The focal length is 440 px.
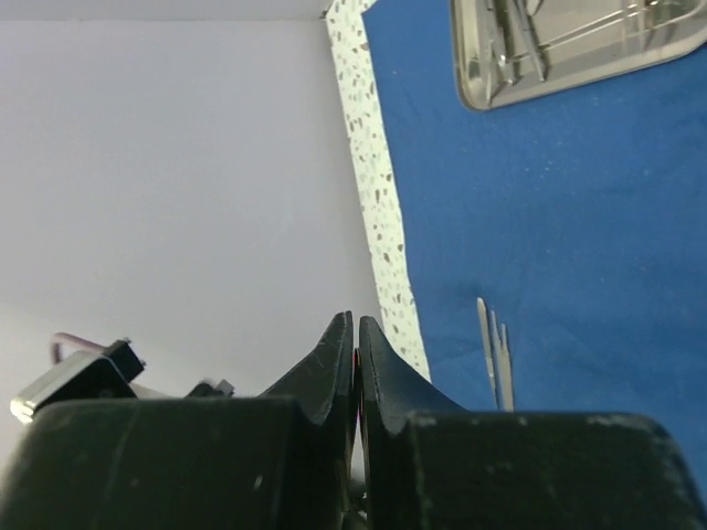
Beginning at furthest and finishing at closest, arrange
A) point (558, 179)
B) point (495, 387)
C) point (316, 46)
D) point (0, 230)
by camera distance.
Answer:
1. point (316, 46)
2. point (0, 230)
3. point (495, 387)
4. point (558, 179)

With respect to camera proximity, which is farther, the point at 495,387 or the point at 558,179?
the point at 495,387

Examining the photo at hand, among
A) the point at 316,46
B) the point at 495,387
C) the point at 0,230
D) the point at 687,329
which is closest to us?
the point at 687,329

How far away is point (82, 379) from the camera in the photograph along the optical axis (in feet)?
0.71

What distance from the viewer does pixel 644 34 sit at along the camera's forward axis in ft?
0.86

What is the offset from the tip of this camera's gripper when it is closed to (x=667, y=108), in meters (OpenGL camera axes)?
(0.187, 0.117, -0.111)

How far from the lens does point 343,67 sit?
0.72m

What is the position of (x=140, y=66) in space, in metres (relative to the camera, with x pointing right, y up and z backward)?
(-0.367, 0.339, -0.711)

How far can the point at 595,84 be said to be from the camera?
301 mm

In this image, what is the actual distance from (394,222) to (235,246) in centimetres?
29.6

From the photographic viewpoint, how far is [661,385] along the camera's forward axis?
300 mm

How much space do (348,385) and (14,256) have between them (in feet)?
2.55

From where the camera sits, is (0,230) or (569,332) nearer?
(569,332)

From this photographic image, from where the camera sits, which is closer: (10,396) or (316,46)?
(10,396)

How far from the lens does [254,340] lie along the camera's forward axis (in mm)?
788

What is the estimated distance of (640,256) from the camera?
0.29m

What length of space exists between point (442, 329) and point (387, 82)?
0.34m

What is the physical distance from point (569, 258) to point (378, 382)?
316mm

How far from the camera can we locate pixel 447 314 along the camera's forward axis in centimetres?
56.4

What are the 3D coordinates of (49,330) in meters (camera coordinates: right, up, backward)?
(-0.490, -0.092, -0.672)

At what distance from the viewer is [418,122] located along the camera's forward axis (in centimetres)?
53.1

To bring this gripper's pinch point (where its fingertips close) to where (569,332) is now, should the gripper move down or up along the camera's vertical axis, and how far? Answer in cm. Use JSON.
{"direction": "down", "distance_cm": 3.4}

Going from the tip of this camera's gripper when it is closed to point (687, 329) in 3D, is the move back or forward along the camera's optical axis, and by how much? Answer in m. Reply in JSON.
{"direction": "forward", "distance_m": 0.124}

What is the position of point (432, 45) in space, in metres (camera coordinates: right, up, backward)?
(0.076, 0.246, -0.470)

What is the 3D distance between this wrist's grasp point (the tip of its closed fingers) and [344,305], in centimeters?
69.6

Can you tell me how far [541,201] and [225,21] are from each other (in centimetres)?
66.8

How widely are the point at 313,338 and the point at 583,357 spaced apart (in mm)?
544
